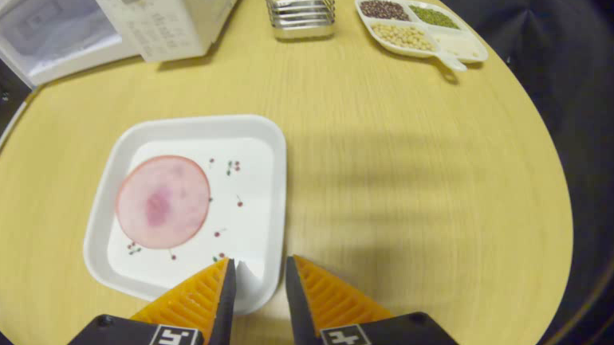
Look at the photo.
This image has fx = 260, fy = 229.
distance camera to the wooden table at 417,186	0.186m.
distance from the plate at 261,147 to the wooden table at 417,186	0.126m.
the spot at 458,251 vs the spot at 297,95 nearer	The spot at 458,251.
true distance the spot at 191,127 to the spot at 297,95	0.103m.
